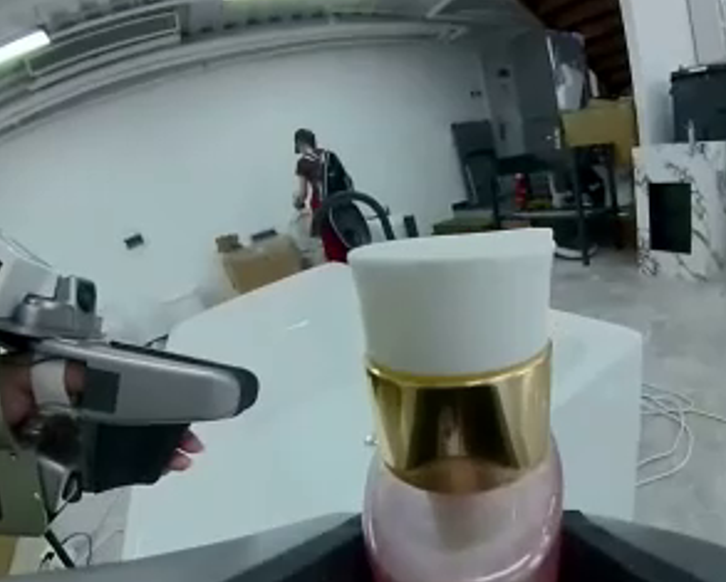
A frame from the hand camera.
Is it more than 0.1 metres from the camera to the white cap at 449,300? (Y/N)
N
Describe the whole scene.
A bottle is held close to the camera above a white table in a workshop-like room. A hand with a grey handheld device is on the left, and a person stands near the far wall. Cardboard boxes, shelving and loose cables are also around the room.
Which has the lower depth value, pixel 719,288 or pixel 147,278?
Pixel 719,288 is closest.
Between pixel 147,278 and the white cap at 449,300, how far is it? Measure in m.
About 4.15 metres.
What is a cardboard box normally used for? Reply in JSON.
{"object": "cardboard box", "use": "storing or shipping items"}
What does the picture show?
It shows a close-up of a bottle over a white table, with a person and various items in the room behind.
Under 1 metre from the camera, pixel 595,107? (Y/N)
N
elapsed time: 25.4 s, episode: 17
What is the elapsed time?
The elapsed time is 25.4 s.
